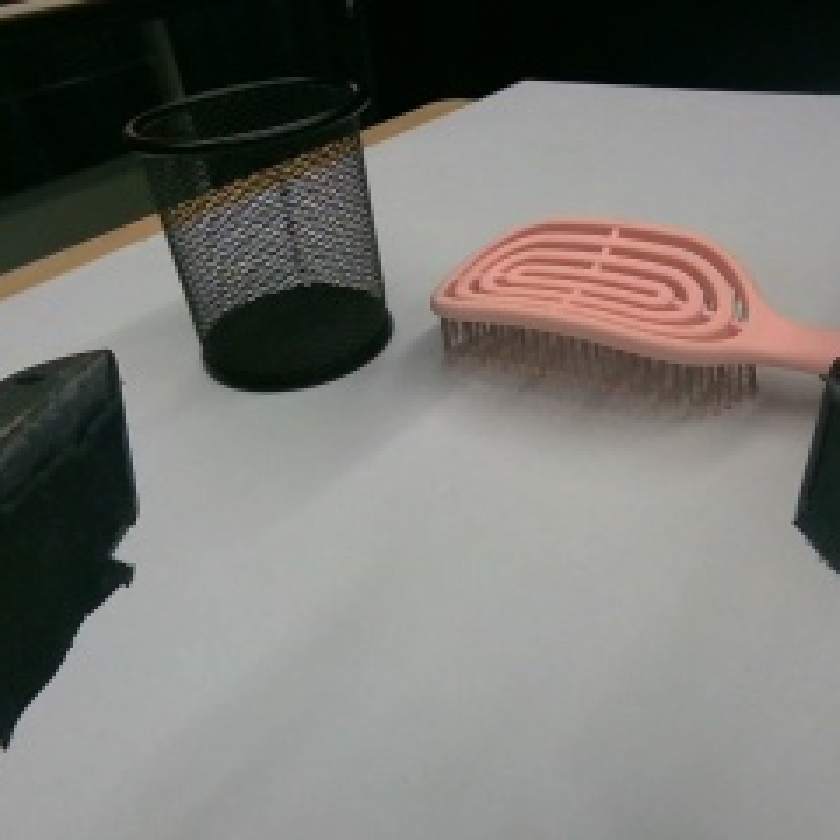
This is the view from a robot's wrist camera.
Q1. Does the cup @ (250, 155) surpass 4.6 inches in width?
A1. no

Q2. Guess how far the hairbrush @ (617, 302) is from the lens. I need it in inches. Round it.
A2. The depth of the hairbrush @ (617, 302) is 10 inches.

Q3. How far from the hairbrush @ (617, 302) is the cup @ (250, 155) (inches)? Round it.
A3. Taking depth into account, the cup @ (250, 155) and the hairbrush @ (617, 302) are 5 inches apart.

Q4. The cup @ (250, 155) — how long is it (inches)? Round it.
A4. The object referred to as the cup @ (250, 155) is roughly 5 inches long.

